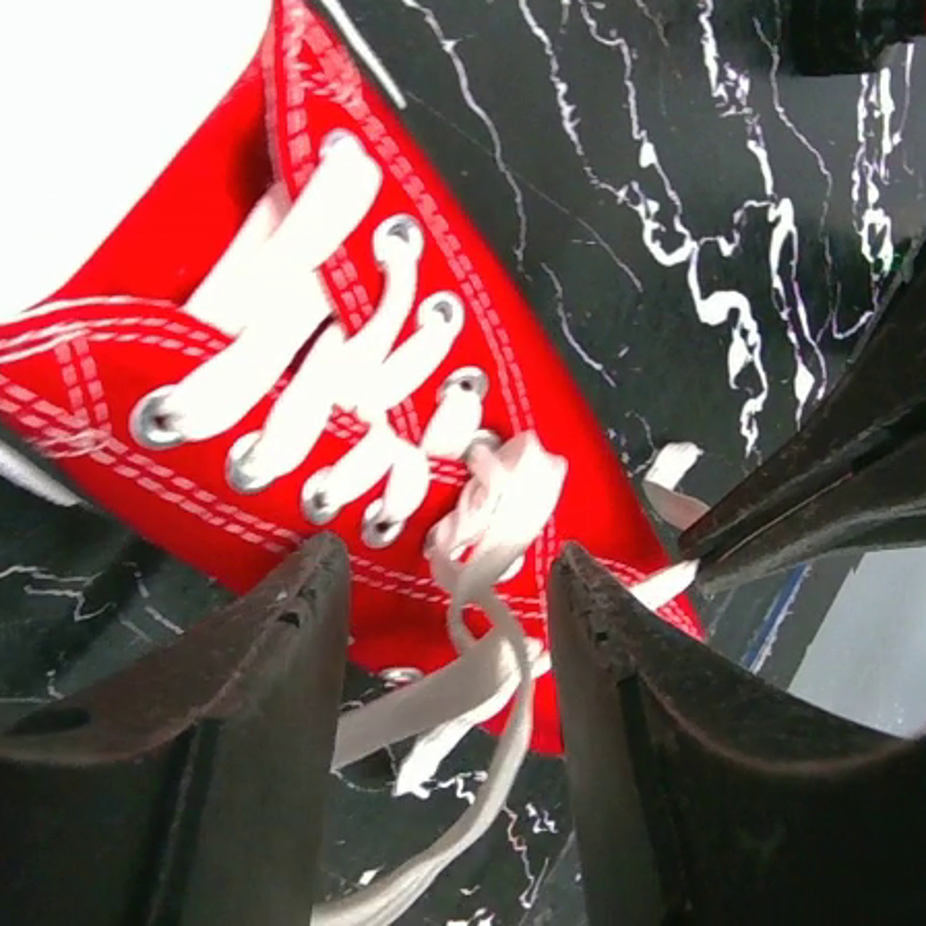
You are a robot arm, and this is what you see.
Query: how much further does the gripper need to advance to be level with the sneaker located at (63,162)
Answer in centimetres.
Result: 1.0 centimetres.
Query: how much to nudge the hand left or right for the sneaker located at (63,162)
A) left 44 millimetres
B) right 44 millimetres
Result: A) left 44 millimetres
